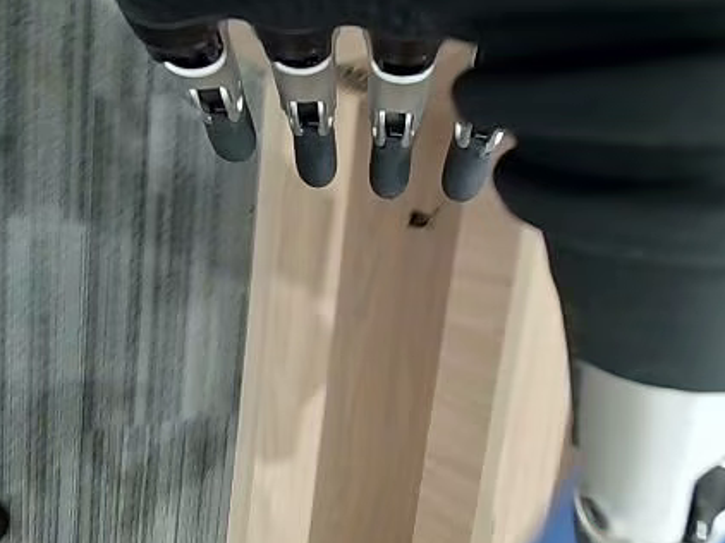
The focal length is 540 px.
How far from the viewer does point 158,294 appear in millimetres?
651

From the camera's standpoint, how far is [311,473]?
2.476ft

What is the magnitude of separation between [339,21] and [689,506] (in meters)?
0.081

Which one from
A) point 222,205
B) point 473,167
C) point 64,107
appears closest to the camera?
point 473,167

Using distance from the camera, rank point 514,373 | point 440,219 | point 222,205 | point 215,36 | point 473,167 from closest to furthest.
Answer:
1. point 215,36
2. point 473,167
3. point 514,373
4. point 222,205
5. point 440,219

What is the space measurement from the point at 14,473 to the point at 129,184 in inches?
13.66

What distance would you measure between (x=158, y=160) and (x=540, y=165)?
63.0 centimetres

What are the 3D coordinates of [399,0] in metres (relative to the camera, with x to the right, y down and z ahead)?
(0.004, -0.032, 0.067)

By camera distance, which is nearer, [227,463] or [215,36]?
[215,36]

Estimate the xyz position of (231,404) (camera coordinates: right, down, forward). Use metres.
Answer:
(-0.182, 0.186, 0.729)

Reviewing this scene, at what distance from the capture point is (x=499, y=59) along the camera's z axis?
0.063 metres

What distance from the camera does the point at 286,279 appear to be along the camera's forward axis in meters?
0.693

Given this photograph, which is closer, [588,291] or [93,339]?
[588,291]

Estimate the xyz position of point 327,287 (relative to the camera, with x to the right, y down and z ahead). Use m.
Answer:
(-0.047, 0.023, 0.726)

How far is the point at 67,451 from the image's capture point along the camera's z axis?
608 mm

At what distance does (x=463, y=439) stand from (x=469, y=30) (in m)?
0.831

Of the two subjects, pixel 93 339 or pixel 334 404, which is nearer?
pixel 93 339

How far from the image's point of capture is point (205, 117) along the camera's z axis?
0.155 m

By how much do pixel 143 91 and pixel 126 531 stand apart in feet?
1.773

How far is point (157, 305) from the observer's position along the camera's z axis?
0.652 metres

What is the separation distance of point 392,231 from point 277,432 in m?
0.325

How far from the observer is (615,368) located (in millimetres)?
68

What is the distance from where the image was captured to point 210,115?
6.07 inches
